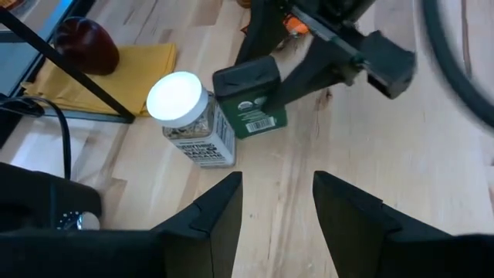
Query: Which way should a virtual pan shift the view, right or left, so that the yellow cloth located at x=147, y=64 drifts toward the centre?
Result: Left
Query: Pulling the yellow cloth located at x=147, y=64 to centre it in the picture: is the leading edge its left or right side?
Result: Right
